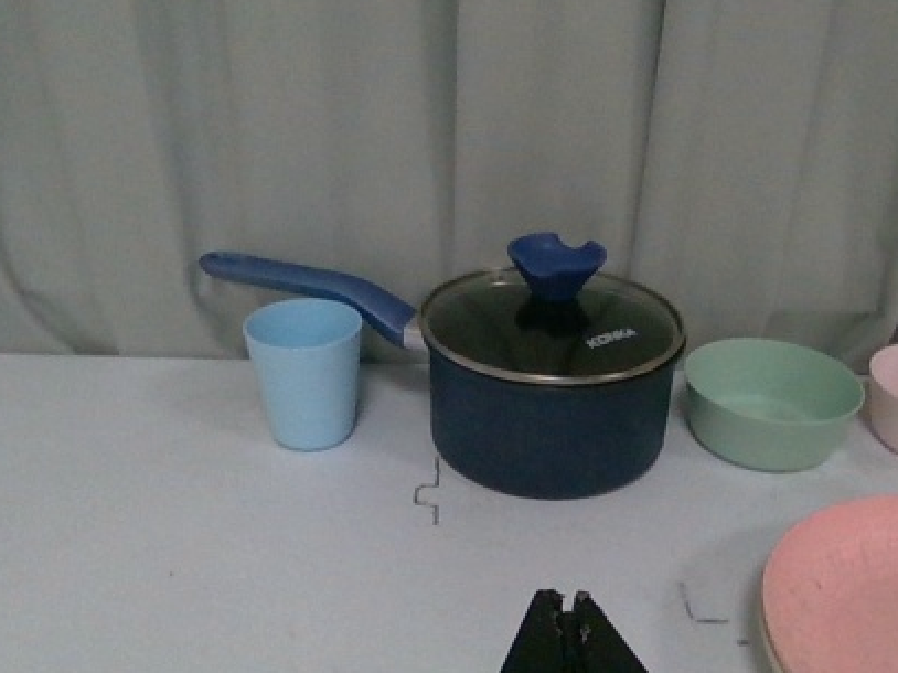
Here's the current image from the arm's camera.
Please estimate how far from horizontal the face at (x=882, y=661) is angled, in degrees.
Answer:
Around 2°
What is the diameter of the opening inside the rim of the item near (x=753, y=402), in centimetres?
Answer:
Around 11.3 cm
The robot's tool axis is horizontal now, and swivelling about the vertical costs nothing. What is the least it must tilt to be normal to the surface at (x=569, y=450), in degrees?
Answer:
Around 6°
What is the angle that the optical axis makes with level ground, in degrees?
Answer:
Around 27°
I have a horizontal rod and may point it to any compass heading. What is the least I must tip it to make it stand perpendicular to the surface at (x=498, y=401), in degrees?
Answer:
Around 7°
